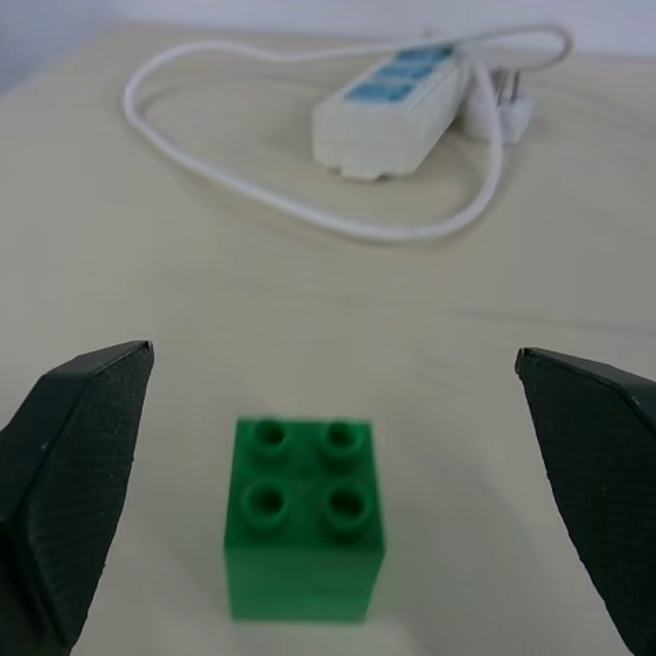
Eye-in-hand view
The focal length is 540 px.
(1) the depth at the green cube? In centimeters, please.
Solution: 11.1 cm from the camera.
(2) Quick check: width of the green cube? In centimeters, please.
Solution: I'd estimate 3.2 cm.
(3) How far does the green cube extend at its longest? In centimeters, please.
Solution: Probably 4.8 cm.
